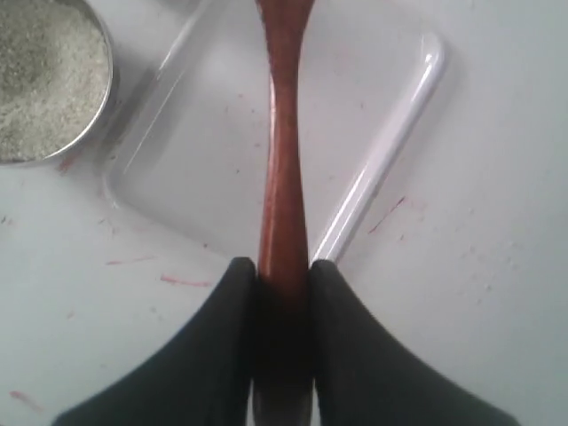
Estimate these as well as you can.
Q1. Give me the range from the camera to point <280, 300>.
a: 4.2 inches
b: 2.1 inches
c: 1.1 inches
A1. a: 4.2 inches

Q2. What's the depth to the dark reddish-brown wooden spoon near <282, 160>?
a: 4.5 inches
b: 9.4 inches
c: 2.2 inches
d: 1.1 inches
A2. a: 4.5 inches

Q3. Point <265, 373> further away than point <218, 195>?
a: No
b: Yes
A3. a: No

Q4. Work out how far point <198, 286> is from the camera's viewpoint.
a: 14.3 inches
b: 23.3 inches
A4. a: 14.3 inches

Q5. What's the distance from my viewpoint to point <172, 35>?
a: 90.1 inches
b: 27.1 inches
c: 14.8 inches
d: 49.4 inches
A5. c: 14.8 inches

Q6. need distance the dark reddish-brown wooden spoon near <282, 160> to point <280, 300>
a: 2.5 inches
b: 7.4 inches
c: 1.4 inches
d: 4.3 inches
A6. c: 1.4 inches

Q7. Less than 6 inches between the lens and point <125, 165>?
a: Yes
b: No
A7. b: No

Q8. Looking at this photo, what's the depth of point <458, 354>?
a: 45.9 inches
b: 81.9 inches
c: 14.4 inches
d: 25.7 inches
A8. c: 14.4 inches

